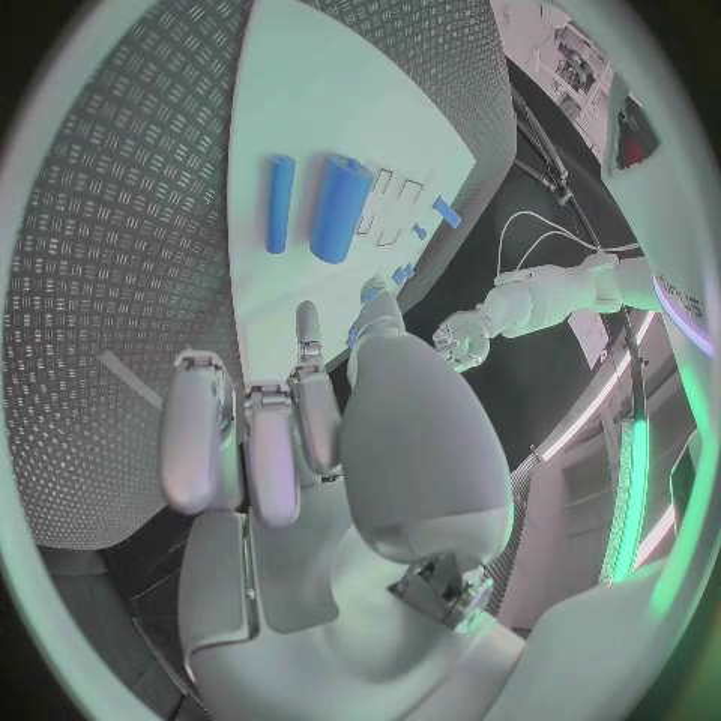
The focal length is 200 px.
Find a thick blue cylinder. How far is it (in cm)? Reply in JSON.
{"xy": [346, 184], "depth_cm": 10.6}
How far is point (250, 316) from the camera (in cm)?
16.5
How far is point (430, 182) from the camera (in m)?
0.212
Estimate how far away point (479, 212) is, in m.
0.523
